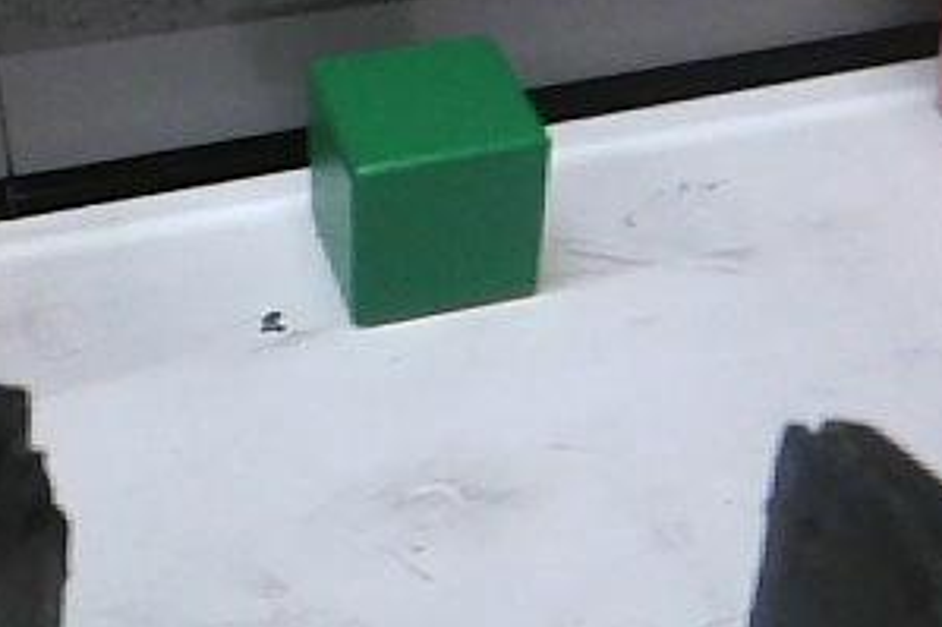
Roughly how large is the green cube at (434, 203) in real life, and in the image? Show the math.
True size ~ 6.6 cm
Edge pixels: (410, 45), (451, 307)
Size in the image = sqrt((451 - 410)**2 + (307 - 45)**2) = 265 px
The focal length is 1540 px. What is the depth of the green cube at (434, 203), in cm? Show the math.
Distance from the camera = focal length * true size / size in the image = 1540 * 6.6 / 265 = 38.4 cm
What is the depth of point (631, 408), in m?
0.358
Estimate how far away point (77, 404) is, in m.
0.356
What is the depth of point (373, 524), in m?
0.330
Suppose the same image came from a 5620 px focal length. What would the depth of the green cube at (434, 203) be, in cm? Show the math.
Distance from the camera = focal length * true size / size in the image = 5620 * 6.6 / 265 = 140.0 cm
